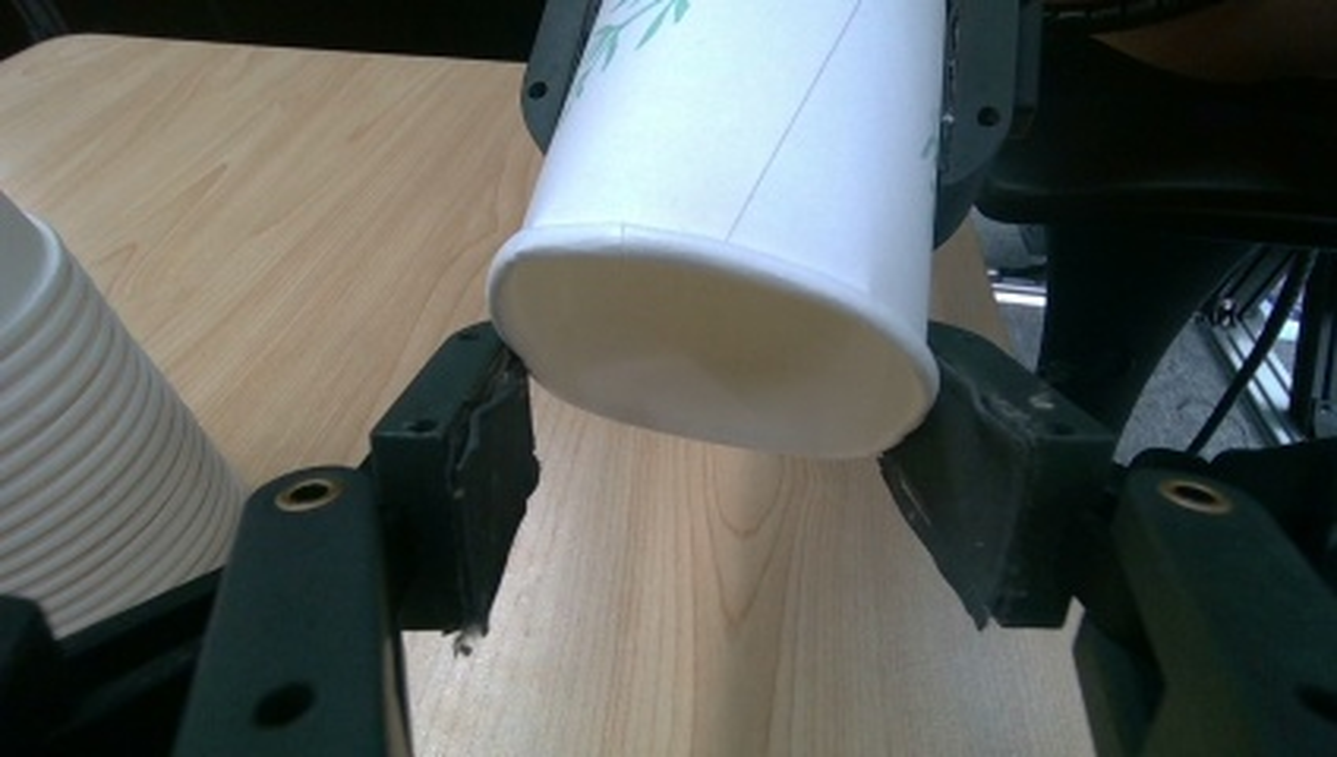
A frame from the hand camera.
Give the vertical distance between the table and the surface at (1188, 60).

Its height is 59 mm.

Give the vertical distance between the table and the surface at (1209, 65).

It's 58 mm up.

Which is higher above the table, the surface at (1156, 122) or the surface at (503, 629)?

The surface at (1156, 122) is higher.

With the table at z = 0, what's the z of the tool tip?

The drop is 101 mm.

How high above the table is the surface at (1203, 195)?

Its height is 28 mm.

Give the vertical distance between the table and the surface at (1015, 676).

It's 0 mm up.

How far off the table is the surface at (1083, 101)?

It's 40 mm up.

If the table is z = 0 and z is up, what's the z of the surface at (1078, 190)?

Its height is 27 mm.

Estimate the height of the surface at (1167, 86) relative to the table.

Its height is 44 mm.

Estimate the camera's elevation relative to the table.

The camera is at 183 mm.

